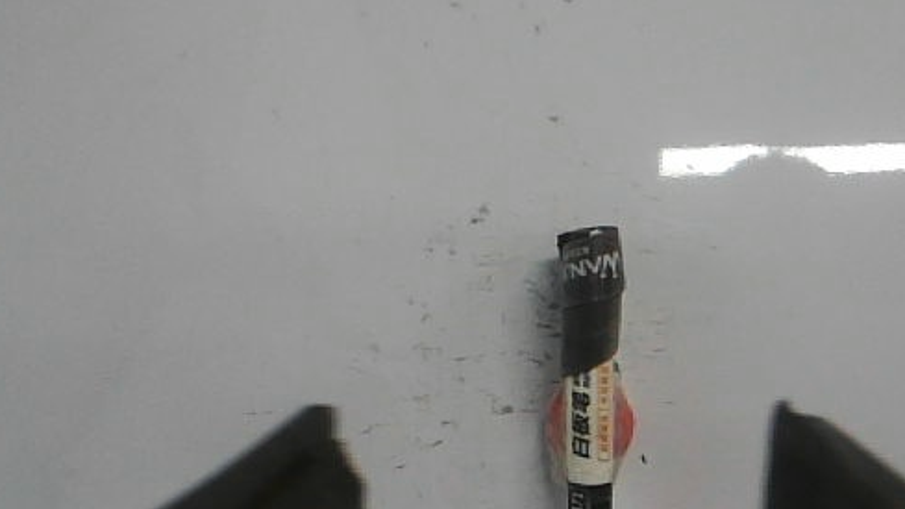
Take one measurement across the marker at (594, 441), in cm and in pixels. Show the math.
Actual size ≈ 2.8 cm
Edges: (548, 441), (632, 441)
Apparent size = 632 - 548 = 84 px
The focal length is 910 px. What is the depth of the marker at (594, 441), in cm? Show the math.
Distance from the camera = focal length * actual size / apparent size = 910 * 2.8 / 84 = 30.3 cm
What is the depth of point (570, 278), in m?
0.28
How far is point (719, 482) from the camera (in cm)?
31.5
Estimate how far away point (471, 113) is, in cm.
30.5
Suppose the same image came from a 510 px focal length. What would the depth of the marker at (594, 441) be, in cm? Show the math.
Distance from the camera = focal length * actual size / apparent size = 510 * 2.8 / 84 = 17.0 cm
